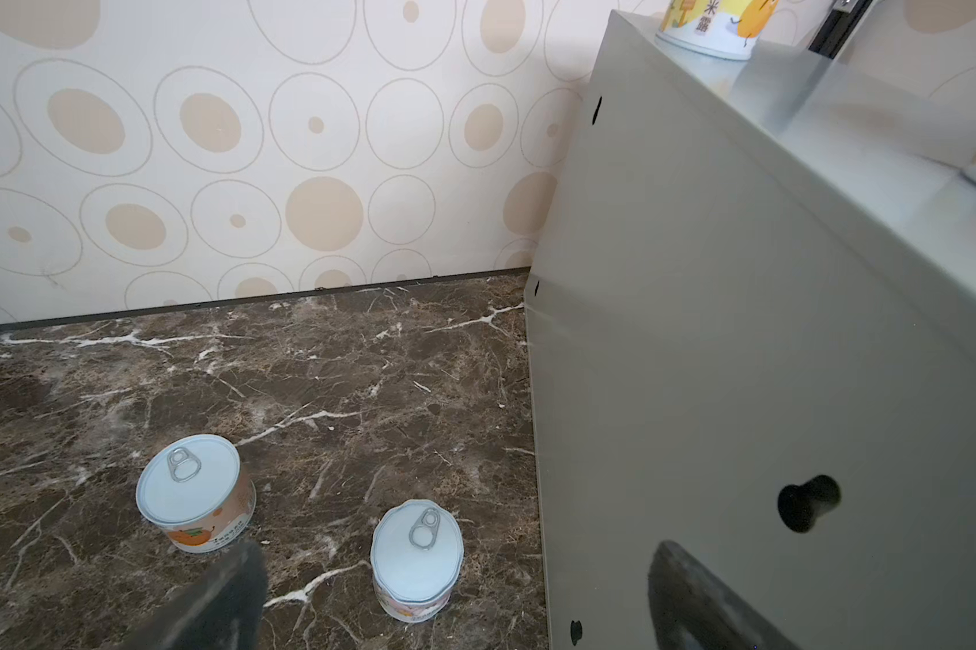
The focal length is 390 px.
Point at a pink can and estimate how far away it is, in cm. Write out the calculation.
Location: (415, 559)
Endpoints: (370, 553), (461, 568)
Size in pixels = √((461 − 370)² + (568 − 553)²) = 92 px
Real size ≈ 7.3 cm
Depth = focal length × real size ÷ size in pixels = 390 × 7.3 ÷ 92 = 30.9 cm
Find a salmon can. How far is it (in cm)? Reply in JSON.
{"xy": [192, 490], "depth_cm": 31.8}
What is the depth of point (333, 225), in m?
0.562
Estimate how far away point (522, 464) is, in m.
0.441
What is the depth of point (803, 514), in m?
0.131
